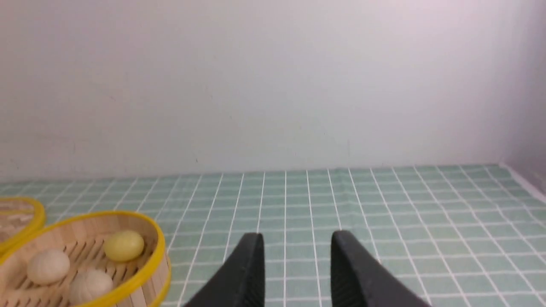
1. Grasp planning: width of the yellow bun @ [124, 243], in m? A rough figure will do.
0.06 m.
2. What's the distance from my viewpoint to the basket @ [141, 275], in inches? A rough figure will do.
19 in.
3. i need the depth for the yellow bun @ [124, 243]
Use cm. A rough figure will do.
55 cm.
